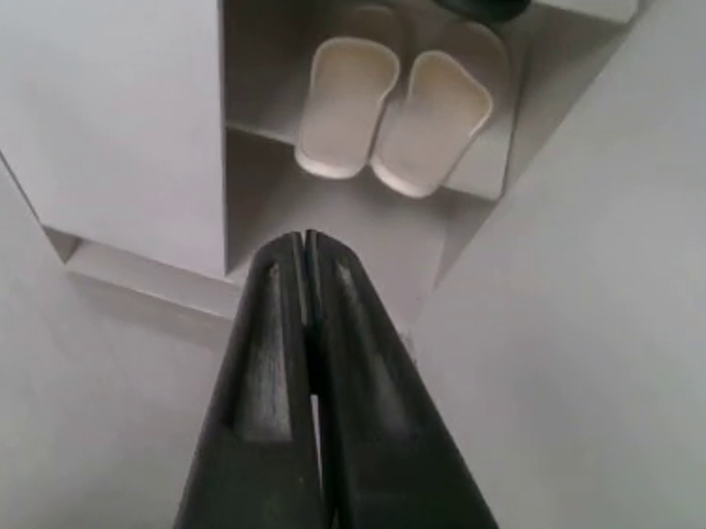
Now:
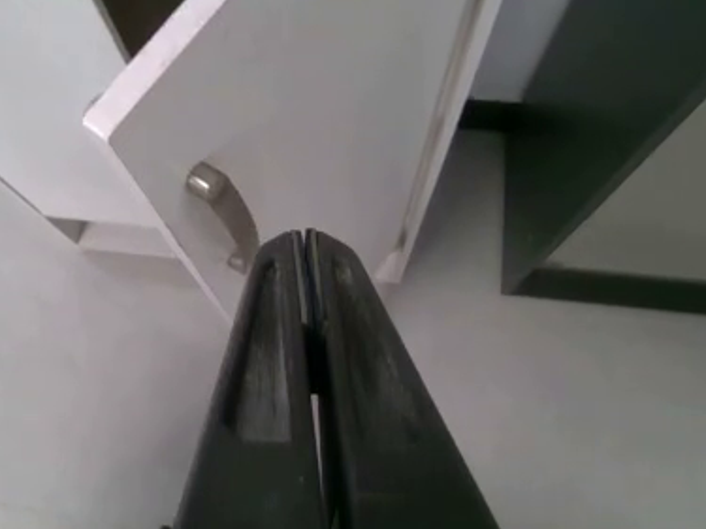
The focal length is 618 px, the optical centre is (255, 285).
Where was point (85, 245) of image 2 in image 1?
[73, 266]
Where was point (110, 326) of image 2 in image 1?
[79, 360]
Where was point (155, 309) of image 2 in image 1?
[133, 351]
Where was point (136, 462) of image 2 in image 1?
[76, 518]
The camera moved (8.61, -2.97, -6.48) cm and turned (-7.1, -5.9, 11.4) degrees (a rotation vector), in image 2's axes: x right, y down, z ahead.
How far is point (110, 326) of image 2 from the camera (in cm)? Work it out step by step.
Same point in image 1: (79, 360)
Lens distortion: small
Without the rotation = (79, 360) rotated by (7.1, 5.9, -11.4) degrees = (157, 309)
Disparity in x = 157 − 110 = 47 px
Pixels from centre = 157 − 255 = -98 px
Depth = (focal length × move right − pixels from centre × move ahead) / disparity = (618 × 8.61 − (-98) × (-6.48)) / 47 = (5320.98 − 635.04) / 47 = 4685.94 / 47 = 99.7 cm
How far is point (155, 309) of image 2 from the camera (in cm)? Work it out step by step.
Same point in image 1: (133, 351)
Lens distortion: small
Without the rotation = (133, 351) rotated by (7.1, 5.9, -11.4) degrees = (206, 290)
Disparity in x = 206 − 155 = 51 px
Pixels from centre = 206 − 255 = -49 px
Depth = (focal length × move right − pixels from centre × move ahead) / disparity = (618 × 8.61 − (-49) × (-6.48)) / 51 = (5320.98 − 317.52) / 51 = 5003.46 / 51 = 98.1 cm
